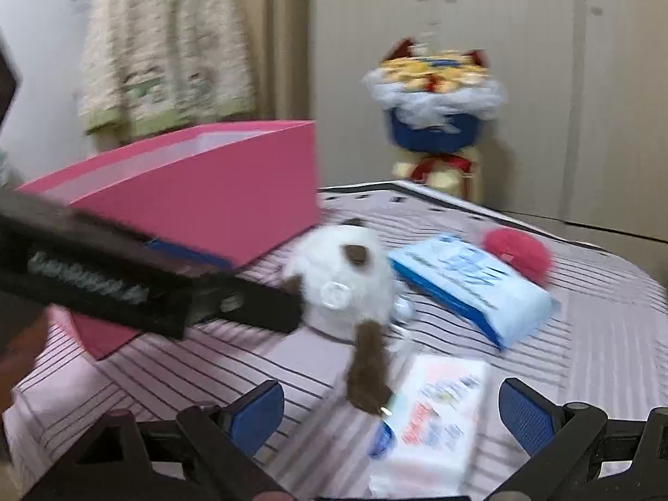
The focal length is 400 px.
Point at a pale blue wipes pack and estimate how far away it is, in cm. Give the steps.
Location: (466, 279)
Endpoints: (416, 243), (535, 329)
Size in pixels = √((535 - 416)² + (329 - 243)²) = 147 px
Physical size ≈ 11.3 cm
Distance = focal length × physical size / size in pixels = 400 × 11.3 / 147 = 30.7 cm
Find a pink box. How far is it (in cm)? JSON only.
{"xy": [229, 189], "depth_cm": 30.7}
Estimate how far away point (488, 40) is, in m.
0.811
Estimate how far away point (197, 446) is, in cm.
6.9
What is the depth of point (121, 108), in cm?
80.7
